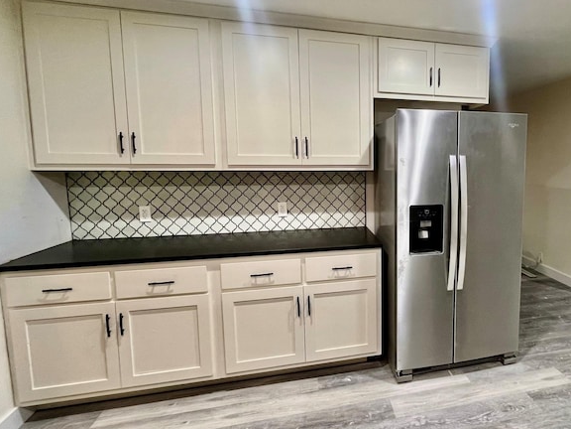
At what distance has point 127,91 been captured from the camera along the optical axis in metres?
1.80

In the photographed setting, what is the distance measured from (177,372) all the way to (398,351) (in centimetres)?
139

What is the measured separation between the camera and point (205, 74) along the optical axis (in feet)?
6.10

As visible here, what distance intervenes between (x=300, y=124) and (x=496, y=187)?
1333mm

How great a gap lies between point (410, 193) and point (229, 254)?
1169 mm

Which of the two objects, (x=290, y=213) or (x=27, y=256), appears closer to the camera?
(x=27, y=256)

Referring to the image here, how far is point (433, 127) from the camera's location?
1.72 m

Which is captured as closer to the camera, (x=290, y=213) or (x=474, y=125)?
(x=474, y=125)

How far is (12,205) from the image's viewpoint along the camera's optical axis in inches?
65.3

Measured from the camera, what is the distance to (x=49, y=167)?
5.86 ft

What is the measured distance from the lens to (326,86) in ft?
6.51

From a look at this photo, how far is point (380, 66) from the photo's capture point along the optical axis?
2.01 m

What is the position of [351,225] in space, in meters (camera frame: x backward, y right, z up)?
(-2.44, 0.56, -0.10)

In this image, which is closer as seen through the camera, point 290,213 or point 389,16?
point 389,16

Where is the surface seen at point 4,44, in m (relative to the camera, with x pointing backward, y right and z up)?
(-1.61, -1.50, 0.91)

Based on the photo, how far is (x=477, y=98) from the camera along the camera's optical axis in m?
2.15

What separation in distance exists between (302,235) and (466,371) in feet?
4.84

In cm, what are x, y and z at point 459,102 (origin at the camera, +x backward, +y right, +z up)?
(-216, 132, 84)

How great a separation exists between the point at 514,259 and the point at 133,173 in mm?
2735

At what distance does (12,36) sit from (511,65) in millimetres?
3728

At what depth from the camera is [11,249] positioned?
5.42 ft
